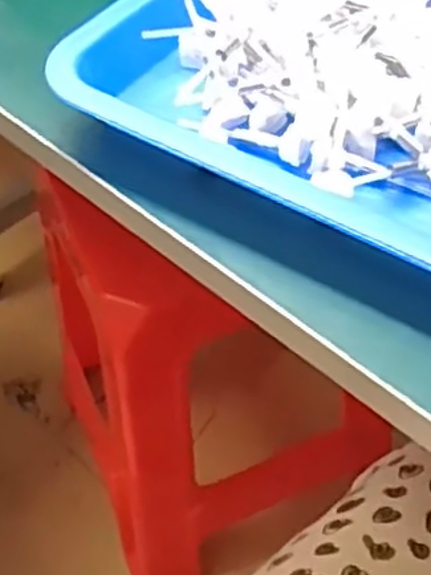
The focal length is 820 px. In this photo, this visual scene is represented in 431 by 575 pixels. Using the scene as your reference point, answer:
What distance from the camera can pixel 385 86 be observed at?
374mm

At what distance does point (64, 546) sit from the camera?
3.480ft

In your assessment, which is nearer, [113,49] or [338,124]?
[338,124]

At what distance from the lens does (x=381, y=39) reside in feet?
1.246

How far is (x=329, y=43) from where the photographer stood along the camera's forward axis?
382 mm

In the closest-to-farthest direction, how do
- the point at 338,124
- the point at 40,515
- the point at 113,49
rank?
the point at 338,124
the point at 113,49
the point at 40,515

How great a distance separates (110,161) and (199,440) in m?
0.806

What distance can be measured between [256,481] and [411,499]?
1.272 ft

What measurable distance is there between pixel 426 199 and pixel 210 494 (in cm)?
60.9

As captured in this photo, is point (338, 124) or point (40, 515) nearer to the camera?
point (338, 124)

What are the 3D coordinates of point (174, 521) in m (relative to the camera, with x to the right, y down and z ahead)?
(-0.044, 0.254, 0.895)

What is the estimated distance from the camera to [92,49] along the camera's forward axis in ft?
1.304

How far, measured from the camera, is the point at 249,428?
1.168 metres

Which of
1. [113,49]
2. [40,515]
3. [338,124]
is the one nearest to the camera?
[338,124]

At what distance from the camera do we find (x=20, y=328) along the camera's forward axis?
129.8cm

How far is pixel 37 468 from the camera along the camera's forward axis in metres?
1.112

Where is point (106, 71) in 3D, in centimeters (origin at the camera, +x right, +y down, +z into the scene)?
(-5.3, -10.6, 40.5)

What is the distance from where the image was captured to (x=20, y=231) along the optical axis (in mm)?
1287

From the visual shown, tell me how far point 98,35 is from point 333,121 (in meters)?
0.125

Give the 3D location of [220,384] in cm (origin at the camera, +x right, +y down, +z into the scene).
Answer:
(0.8, 13.5, 114.5)

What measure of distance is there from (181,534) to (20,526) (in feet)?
0.888
